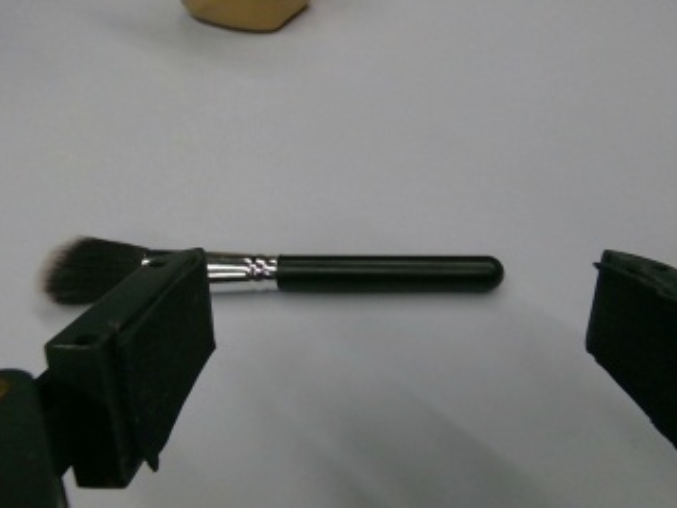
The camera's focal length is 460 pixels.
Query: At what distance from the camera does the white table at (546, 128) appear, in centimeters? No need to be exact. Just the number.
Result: 21
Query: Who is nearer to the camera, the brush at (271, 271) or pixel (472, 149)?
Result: brush at (271, 271)
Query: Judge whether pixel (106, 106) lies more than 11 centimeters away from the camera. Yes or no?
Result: yes
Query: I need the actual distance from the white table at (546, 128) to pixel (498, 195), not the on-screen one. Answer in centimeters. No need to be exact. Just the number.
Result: 5
